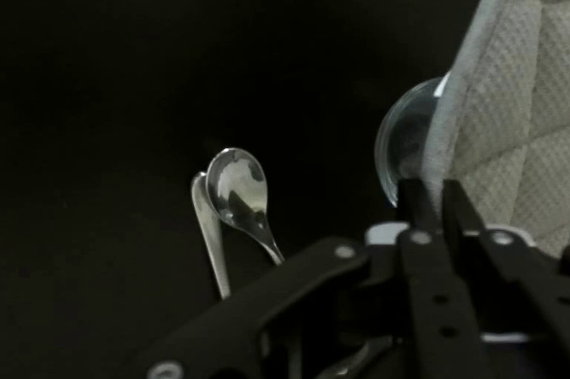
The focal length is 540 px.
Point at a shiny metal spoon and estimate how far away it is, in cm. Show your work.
Pixel: (238, 181)
Endpoints: (217, 214), (267, 203)
Apparent size = sqrt((267 - 217)^2 + (214 - 203)^2) = 51 px
Actual size: about 2.9 cm
Depth = focal length * actual size / apparent size = 540 * 2.9 / 51 = 30.7 cm
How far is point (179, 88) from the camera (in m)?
0.278
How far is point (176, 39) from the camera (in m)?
0.275
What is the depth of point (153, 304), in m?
0.285
